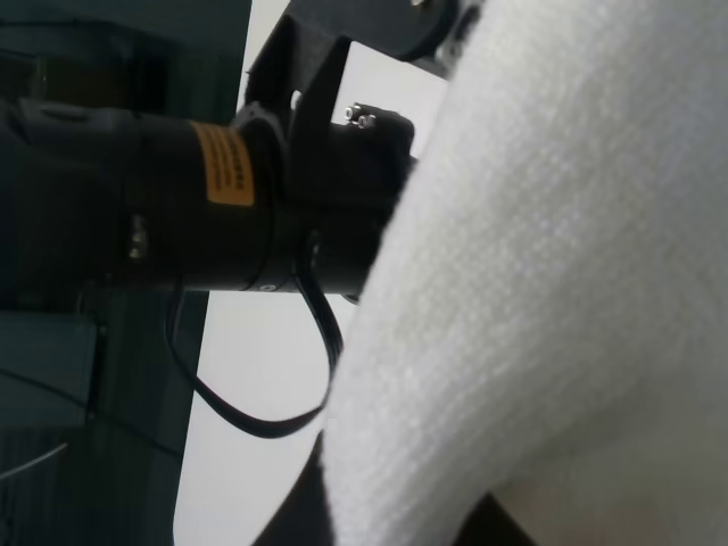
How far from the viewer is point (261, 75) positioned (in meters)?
0.253

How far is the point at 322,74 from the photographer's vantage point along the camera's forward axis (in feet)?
0.752

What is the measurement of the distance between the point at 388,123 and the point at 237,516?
1.449 ft

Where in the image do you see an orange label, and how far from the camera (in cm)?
[229, 166], 22.7 cm

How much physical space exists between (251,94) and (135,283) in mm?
85

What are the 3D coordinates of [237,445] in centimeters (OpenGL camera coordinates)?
(-11.0, -14.7, -60.5)

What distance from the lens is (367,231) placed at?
254 millimetres

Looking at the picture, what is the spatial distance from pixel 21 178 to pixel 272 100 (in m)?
0.097

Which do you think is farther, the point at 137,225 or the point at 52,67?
the point at 52,67

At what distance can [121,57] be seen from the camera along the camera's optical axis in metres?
2.440

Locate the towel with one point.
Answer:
(569,286)

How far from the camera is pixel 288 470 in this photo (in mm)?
525

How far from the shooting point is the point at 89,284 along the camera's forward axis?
208 millimetres

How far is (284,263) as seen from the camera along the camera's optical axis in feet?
0.799

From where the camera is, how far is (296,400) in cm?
52.1

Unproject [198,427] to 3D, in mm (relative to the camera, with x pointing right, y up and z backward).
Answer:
(-163, -149, -686)

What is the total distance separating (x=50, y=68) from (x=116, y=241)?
2.444m

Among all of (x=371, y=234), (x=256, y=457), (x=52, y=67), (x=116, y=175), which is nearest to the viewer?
(x=116, y=175)

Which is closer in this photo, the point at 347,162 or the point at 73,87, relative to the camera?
the point at 347,162
